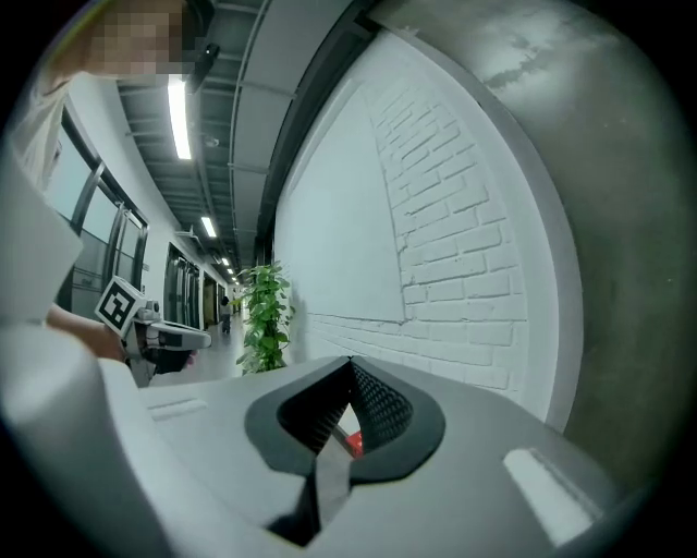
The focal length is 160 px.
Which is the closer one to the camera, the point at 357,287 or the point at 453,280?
the point at 453,280

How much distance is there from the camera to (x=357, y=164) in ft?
2.64

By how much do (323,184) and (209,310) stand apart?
5.97 meters

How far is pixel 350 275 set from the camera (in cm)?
86.8

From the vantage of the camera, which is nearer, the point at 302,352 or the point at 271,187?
the point at 302,352

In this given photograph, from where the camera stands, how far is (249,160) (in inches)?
69.12

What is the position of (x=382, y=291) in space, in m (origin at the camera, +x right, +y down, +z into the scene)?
(0.139, 0.060, 0.670)

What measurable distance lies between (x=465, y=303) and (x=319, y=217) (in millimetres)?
1125

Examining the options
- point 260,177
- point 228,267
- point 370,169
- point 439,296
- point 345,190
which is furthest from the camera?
point 228,267

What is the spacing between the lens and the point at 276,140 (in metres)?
1.55

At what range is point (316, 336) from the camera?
127.9 cm

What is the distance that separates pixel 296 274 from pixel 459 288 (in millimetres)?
1563

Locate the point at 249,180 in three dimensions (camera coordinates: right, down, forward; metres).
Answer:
(-1.545, -1.505, 2.121)

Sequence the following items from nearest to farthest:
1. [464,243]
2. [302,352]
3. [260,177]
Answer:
[464,243], [302,352], [260,177]

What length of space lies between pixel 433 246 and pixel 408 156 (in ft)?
1.24

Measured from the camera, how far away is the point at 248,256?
5.20 m

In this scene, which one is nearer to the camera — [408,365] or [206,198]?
[408,365]

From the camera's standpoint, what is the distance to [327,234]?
1.10m

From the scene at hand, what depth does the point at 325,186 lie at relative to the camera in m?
1.15

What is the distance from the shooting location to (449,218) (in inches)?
17.02

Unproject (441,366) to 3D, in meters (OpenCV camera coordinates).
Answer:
(0.292, 0.284, 0.443)

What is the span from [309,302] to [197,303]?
18.034 feet

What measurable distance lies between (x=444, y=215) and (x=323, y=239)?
33.18 inches
